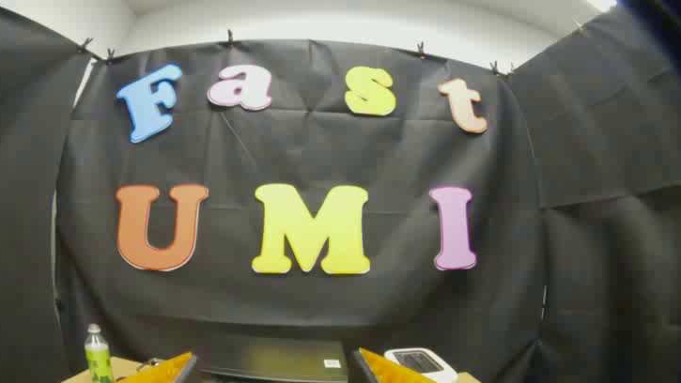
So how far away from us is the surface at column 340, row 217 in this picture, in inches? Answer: 37.5 inches
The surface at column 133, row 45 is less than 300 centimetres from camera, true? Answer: yep
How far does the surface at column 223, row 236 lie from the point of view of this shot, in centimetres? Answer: 85.6 centimetres
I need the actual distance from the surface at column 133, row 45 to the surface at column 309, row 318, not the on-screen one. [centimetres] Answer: 164.8 centimetres
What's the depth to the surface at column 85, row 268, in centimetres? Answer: 70.4 centimetres
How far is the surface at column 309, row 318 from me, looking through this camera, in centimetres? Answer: 78.6 centimetres
